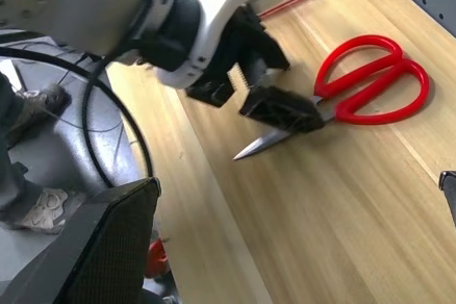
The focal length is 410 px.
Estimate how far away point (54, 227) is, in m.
1.017
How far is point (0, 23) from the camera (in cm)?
18.6
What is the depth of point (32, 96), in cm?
123.1
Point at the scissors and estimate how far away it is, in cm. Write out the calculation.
Position in the image: (398, 66)
Opposite edges: (316, 76), (429, 84)
Size in pixels = sqrt((429 - 316)^2 + (84 - 76)^2) = 113 px
Physical size ≈ 9.0 cm
Distance = focal length * physical size / size in pixels = 410 * 9.0 / 113 = 32.7 cm
